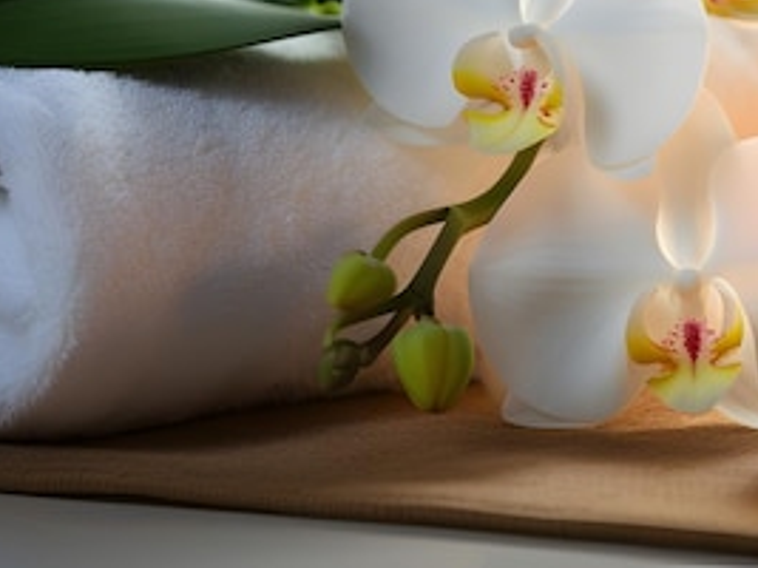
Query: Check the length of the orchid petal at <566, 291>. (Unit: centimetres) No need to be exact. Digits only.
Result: 6
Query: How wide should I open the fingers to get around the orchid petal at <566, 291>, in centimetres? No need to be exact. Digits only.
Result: 4
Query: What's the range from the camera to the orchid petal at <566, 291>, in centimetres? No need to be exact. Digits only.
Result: 85
